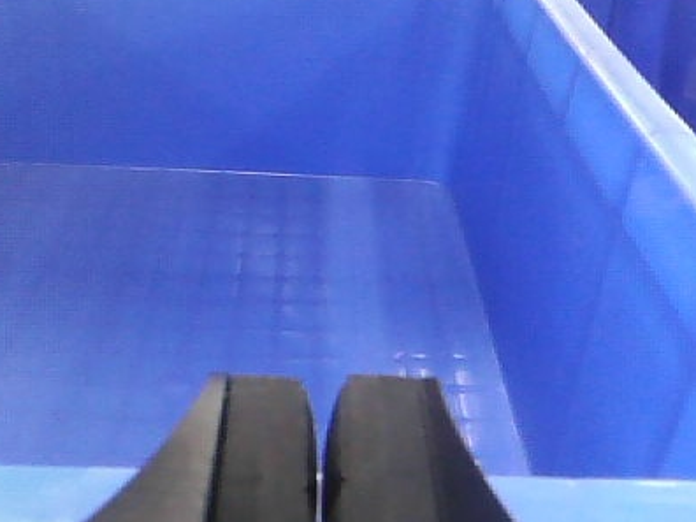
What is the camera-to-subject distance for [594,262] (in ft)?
0.951

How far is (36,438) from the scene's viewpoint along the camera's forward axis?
1.130 ft

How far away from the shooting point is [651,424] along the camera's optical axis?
9.61 inches

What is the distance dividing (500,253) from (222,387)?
12.24 inches

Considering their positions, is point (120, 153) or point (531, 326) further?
point (120, 153)

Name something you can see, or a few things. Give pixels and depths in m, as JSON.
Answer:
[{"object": "empty blue bin", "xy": [665, 215], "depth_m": 0.240}]

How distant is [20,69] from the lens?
1.604ft

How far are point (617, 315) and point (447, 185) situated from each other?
269 mm

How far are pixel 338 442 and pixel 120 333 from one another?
1.103ft

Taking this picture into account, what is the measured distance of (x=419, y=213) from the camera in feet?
1.678

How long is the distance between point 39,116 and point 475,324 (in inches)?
11.12

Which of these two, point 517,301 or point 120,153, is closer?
point 517,301

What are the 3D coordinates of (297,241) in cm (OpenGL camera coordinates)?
(-2.9, 1.1, -49.3)

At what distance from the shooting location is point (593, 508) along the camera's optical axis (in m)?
0.135

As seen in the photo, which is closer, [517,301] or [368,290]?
[517,301]

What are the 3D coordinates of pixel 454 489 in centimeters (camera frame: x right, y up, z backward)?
(1.1, -2.4, -9.2)

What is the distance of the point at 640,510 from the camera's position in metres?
0.135

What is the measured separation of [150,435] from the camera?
0.362m
